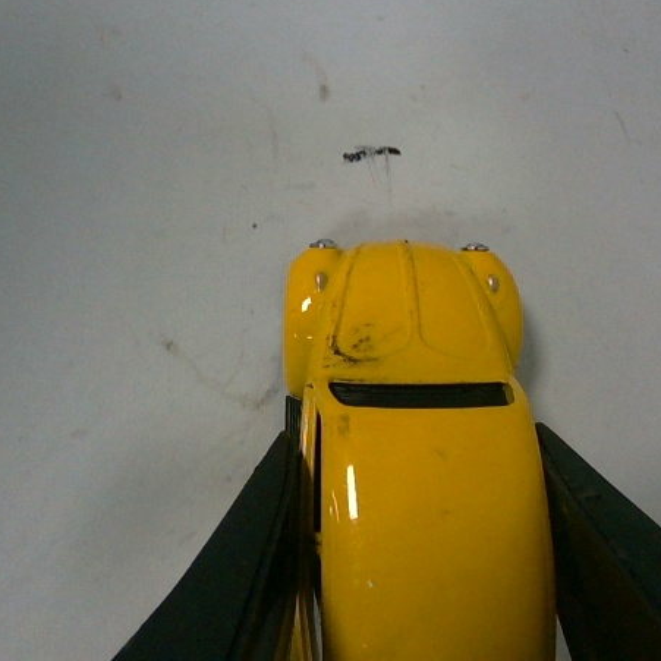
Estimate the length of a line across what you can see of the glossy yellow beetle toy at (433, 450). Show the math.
Real size ~ 3.5 cm
Opposite edges: (302, 453), (538, 448)
Apparent size = sqrt((538 - 302)**2 + (453 - 448)**2) = 236 px
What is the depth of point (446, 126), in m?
0.160
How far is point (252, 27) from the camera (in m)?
0.166
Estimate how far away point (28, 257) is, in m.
0.134
